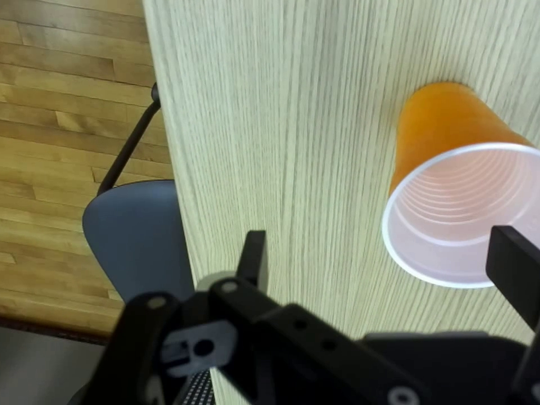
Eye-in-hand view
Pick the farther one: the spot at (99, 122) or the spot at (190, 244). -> I think the spot at (99, 122).
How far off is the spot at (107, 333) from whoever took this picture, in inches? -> Close to 74.0 in.
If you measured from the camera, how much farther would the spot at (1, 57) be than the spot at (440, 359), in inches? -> 42.8 in behind.
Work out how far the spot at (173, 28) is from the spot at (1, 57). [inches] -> Around 44.8 in.
